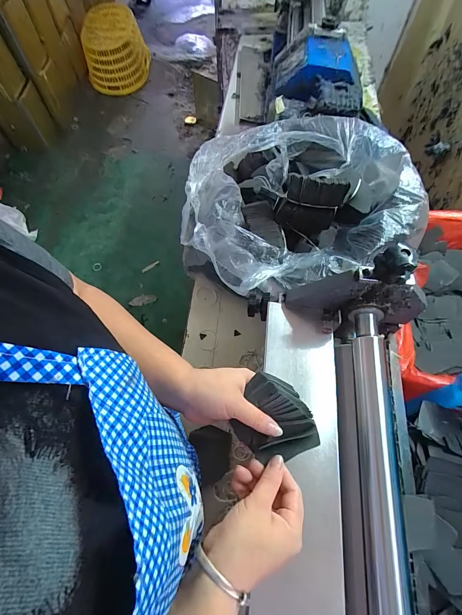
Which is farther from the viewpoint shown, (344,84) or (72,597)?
(344,84)

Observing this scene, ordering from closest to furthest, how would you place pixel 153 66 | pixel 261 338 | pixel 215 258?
pixel 215 258
pixel 261 338
pixel 153 66

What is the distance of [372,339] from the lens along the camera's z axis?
1.324 ft

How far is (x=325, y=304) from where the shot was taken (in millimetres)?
458

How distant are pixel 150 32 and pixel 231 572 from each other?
9.160ft

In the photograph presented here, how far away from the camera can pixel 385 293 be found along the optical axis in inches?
16.37

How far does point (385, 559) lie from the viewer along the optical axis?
14.12 inches

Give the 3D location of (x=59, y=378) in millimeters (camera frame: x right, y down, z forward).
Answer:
(-106, 44, 187)

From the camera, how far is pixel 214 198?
0.578 metres

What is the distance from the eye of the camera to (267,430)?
0.326 m

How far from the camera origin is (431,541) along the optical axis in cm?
35.8

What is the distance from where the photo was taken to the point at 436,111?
97.9 cm

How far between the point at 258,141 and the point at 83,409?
570 mm

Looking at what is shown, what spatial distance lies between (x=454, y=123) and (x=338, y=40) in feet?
1.471

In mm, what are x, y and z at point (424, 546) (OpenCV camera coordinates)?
(229, 283, 358)

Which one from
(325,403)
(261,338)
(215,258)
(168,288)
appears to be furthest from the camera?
(168,288)

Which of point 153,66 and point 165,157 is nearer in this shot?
point 165,157

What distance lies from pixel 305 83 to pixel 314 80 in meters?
0.028

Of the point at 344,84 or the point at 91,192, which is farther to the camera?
the point at 91,192

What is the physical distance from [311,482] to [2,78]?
202.4 cm

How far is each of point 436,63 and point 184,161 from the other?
47.17 inches

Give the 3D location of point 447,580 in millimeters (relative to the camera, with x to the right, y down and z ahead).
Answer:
(270, 341, 377)

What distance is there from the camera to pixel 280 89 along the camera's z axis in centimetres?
71.2
